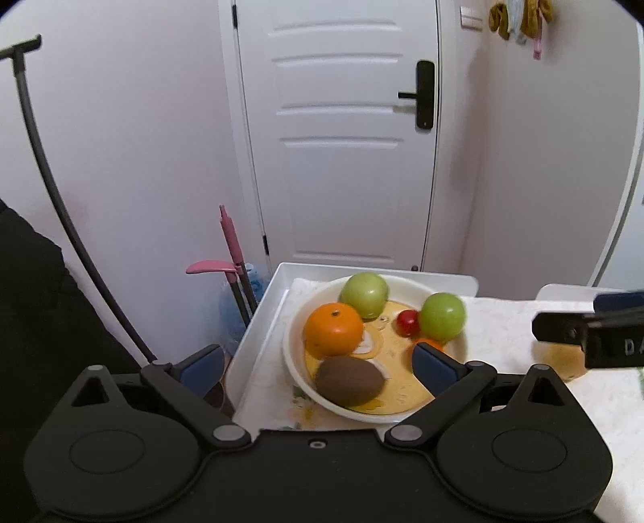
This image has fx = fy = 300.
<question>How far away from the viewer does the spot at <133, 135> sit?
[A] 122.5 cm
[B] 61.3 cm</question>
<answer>B</answer>
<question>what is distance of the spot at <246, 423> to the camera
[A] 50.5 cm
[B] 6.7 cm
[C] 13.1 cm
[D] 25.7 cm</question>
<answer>D</answer>
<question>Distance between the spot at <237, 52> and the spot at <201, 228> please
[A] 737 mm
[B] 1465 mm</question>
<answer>A</answer>
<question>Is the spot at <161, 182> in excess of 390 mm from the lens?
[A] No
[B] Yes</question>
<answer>B</answer>
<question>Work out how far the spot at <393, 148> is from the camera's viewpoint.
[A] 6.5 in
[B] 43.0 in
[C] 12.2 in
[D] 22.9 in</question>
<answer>B</answer>
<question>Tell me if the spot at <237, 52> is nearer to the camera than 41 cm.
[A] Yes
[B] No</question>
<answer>B</answer>
